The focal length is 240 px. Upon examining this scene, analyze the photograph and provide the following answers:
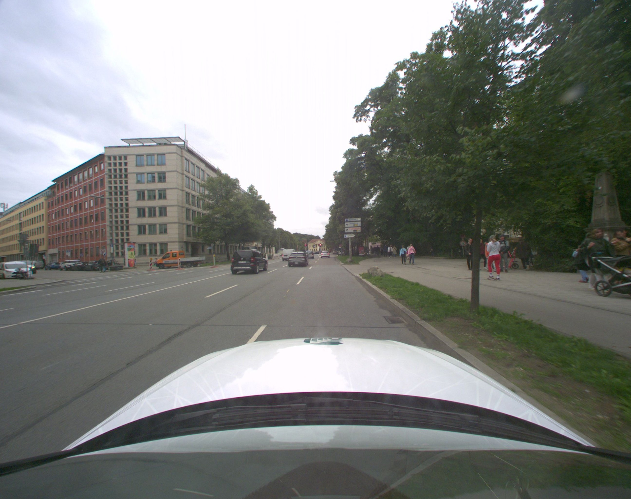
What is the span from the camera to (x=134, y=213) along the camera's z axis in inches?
1632

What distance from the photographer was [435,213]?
6026 millimetres

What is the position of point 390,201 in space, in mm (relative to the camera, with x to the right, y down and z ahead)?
(8571, -5548, 28720)

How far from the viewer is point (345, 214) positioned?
35.2 metres

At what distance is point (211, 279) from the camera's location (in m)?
13.4

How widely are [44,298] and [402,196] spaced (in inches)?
552

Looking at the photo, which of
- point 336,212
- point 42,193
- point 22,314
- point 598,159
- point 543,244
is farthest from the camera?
point 42,193

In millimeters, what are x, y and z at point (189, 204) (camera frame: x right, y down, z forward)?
(-24784, -8108, 44743)

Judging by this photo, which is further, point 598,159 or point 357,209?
point 357,209

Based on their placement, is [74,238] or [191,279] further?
[74,238]

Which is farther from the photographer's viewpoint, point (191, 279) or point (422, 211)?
point (191, 279)

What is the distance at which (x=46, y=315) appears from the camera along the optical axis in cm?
594

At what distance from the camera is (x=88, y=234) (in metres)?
45.8

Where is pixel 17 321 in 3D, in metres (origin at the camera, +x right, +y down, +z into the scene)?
(-6.82, 1.63, 5.33)

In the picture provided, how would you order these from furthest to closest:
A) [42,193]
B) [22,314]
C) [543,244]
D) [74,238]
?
[42,193] → [74,238] → [543,244] → [22,314]

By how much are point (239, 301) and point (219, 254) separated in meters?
54.8

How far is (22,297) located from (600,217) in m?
24.1

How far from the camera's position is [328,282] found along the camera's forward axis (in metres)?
11.3

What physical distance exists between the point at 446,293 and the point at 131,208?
51148 millimetres

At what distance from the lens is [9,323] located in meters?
5.24

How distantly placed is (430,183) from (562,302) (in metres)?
4.05

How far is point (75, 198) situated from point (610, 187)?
245 ft

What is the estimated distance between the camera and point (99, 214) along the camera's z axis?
43431 millimetres
